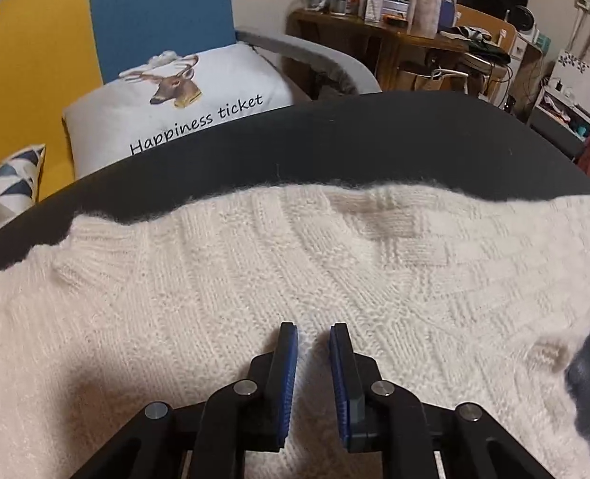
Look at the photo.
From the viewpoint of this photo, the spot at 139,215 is 17 centimetres away.
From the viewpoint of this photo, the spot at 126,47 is 50 centimetres away.
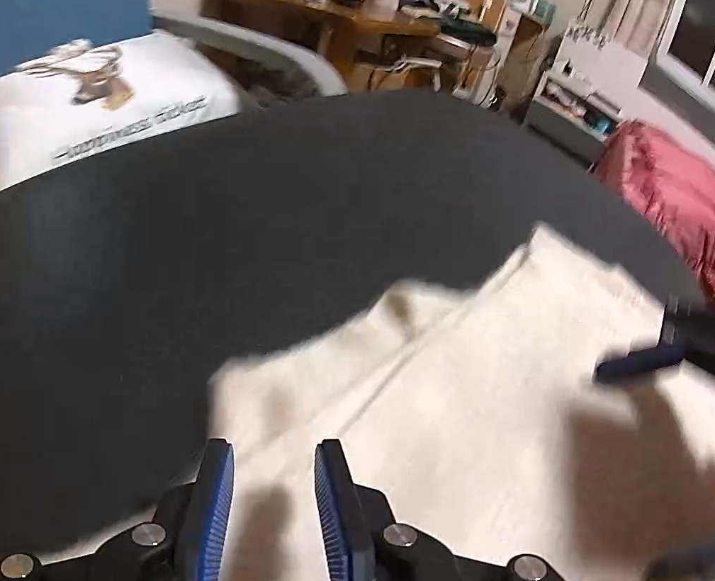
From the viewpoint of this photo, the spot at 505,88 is 247 centimetres away.
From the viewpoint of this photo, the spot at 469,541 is 14 centimetres away.
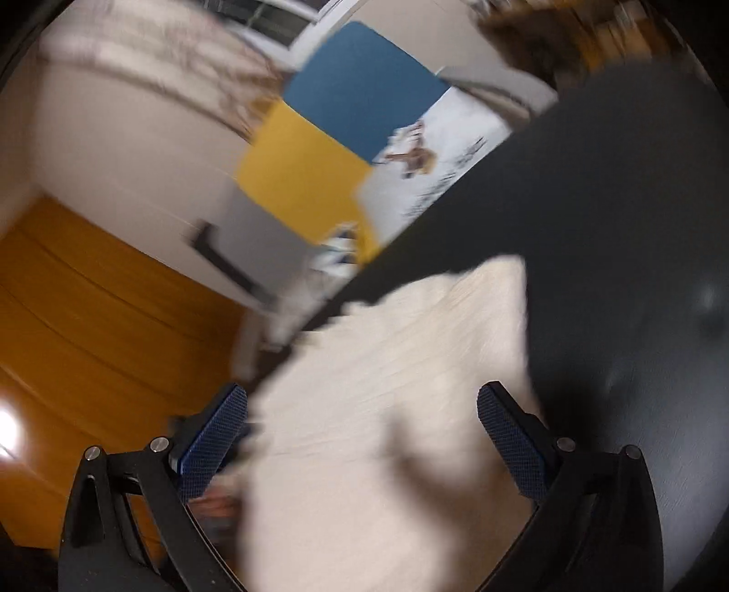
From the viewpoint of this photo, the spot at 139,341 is 114 centimetres away.
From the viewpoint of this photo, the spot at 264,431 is 41 centimetres away.
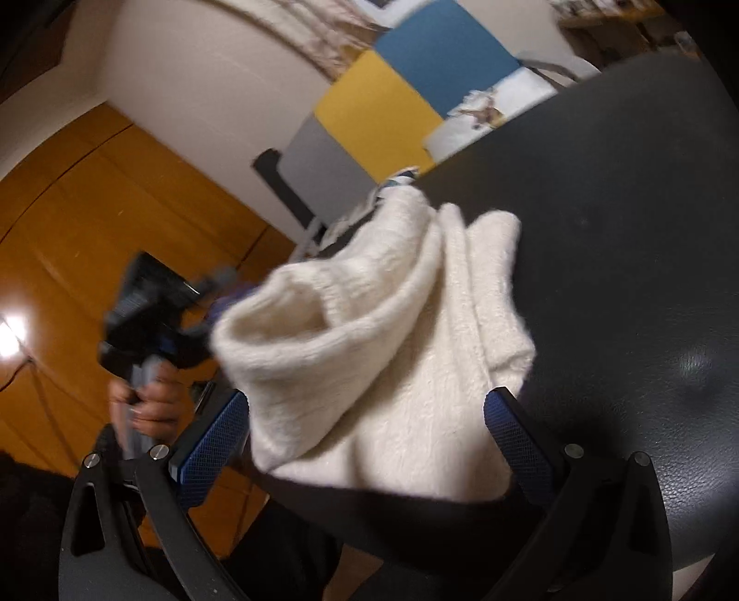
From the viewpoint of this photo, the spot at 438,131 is 72 centimetres away.
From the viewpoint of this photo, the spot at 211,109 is 117 centimetres away.
